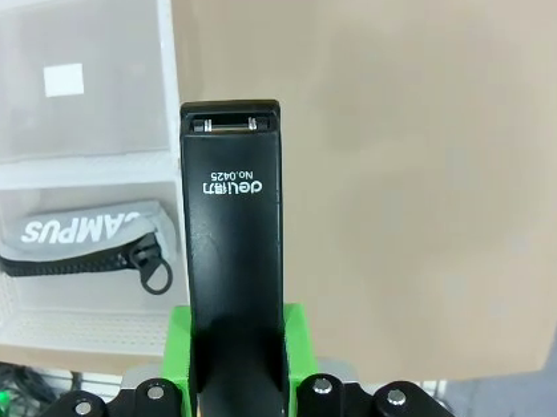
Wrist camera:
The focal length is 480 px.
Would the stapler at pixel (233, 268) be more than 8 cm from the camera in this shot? yes
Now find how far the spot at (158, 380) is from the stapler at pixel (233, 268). 3.4 cm
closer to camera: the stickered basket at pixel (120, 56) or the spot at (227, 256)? the spot at (227, 256)
